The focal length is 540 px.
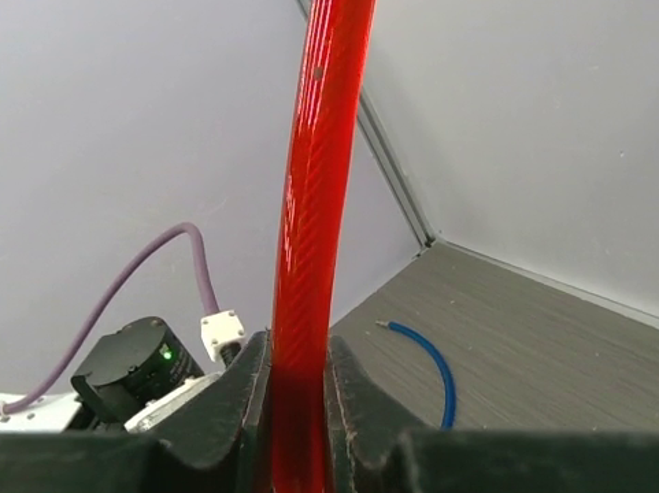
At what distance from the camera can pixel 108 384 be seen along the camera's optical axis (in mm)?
286

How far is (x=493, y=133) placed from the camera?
0.749 meters

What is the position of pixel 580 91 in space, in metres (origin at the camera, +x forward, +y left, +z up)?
(0.590, -0.266, 0.164)

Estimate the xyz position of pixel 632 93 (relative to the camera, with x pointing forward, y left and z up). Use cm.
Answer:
(54.0, -29.3, 14.7)

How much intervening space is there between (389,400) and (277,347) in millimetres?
29

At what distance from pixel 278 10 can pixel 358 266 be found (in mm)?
484

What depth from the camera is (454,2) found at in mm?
660

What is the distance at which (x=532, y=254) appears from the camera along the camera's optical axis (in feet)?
2.800

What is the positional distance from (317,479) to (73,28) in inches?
32.85

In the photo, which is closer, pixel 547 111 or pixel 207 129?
pixel 547 111

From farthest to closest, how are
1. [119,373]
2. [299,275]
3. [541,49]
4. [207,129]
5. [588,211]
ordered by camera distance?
[207,129] → [588,211] → [541,49] → [119,373] → [299,275]

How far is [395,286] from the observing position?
1.009 meters

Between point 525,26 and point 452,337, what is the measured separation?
17.45 inches

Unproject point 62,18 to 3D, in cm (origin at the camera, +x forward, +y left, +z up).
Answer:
(76.1, 37.9, 32.3)

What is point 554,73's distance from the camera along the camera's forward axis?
60.3cm

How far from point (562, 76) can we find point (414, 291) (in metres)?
0.470

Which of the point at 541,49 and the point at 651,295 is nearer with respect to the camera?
the point at 541,49

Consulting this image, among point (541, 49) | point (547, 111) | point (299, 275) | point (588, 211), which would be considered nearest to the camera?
point (299, 275)

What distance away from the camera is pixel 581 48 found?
55.7 centimetres

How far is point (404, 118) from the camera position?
36.06 inches

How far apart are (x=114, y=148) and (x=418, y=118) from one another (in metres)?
0.483

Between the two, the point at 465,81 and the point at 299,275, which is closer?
the point at 299,275

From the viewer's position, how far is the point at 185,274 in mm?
930
